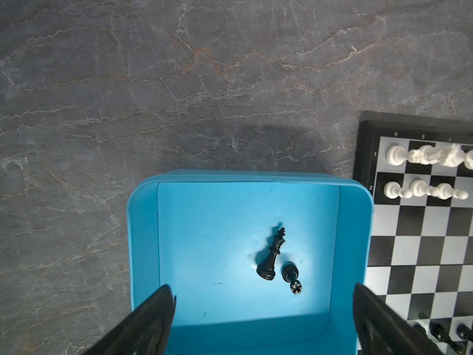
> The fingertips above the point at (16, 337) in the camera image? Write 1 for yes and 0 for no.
1
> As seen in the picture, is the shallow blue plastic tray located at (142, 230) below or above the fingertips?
Above
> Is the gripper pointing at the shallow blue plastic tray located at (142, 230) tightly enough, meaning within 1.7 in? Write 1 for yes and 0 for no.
0
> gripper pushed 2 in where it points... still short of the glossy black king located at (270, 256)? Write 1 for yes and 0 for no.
1
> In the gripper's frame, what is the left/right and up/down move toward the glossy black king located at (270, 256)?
Right by 0.3 in, then down by 2.6 in
